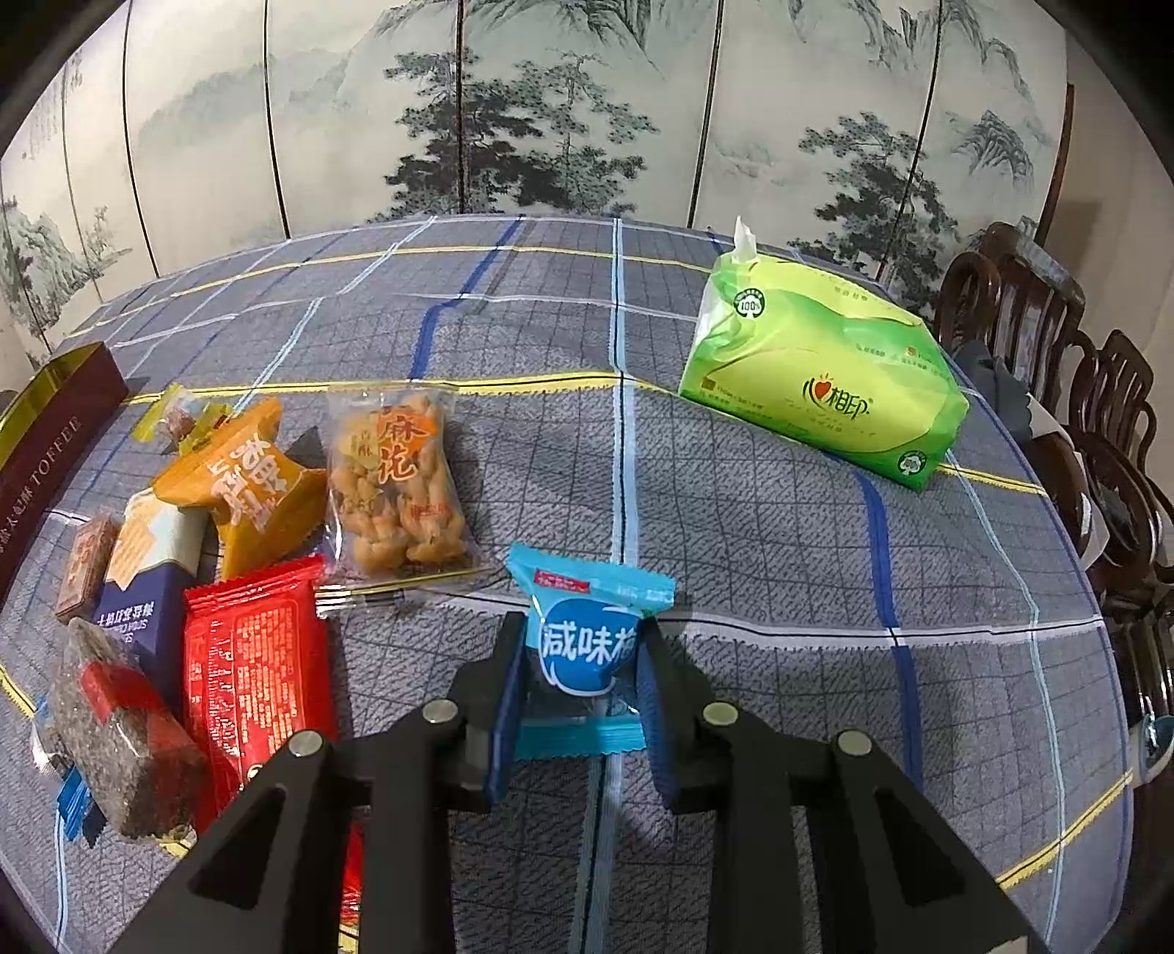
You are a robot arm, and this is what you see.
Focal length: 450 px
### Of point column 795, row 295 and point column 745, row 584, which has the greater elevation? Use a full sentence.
Of point column 795, row 295 and point column 745, row 584, point column 795, row 295 is higher.

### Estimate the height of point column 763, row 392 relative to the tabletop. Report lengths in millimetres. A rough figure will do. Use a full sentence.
Point column 763, row 392 is 23 millimeters above the tabletop.

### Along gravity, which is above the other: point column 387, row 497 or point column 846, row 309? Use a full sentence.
The one that's higher is point column 846, row 309.

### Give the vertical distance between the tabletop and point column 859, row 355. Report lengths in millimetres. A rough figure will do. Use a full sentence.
Measured up from the tabletop, point column 859, row 355 is at 49 millimeters.

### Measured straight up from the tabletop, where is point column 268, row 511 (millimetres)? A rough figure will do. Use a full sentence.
Measured up from the tabletop, point column 268, row 511 is at 20 millimeters.

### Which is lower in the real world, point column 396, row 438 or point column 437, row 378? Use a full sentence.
The one that's lower is point column 437, row 378.

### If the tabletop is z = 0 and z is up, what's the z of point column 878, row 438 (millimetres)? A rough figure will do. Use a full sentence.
Relative to the tabletop, the height of point column 878, row 438 is 22 millimeters.

